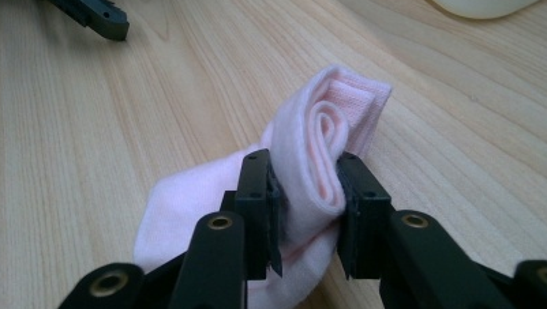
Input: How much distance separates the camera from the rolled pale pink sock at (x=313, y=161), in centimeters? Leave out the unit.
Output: 8
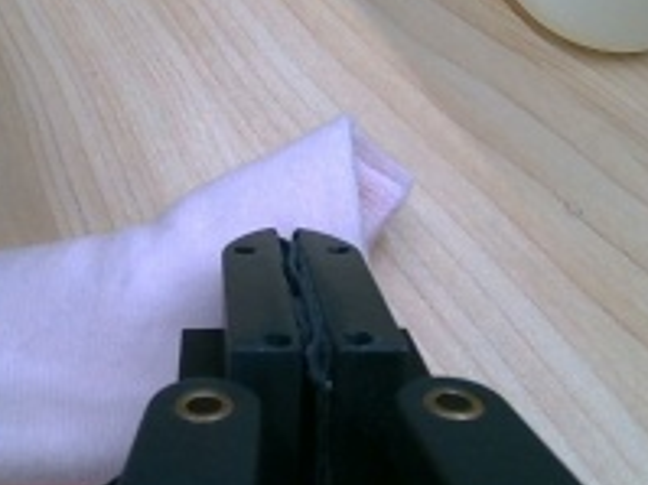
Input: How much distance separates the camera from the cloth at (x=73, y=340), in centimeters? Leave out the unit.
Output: 9
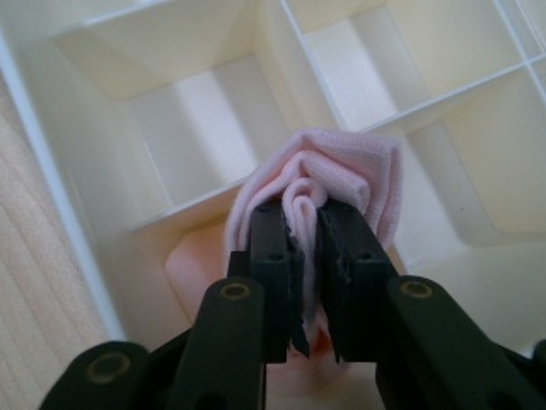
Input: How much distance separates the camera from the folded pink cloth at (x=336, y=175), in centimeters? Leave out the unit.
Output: 9
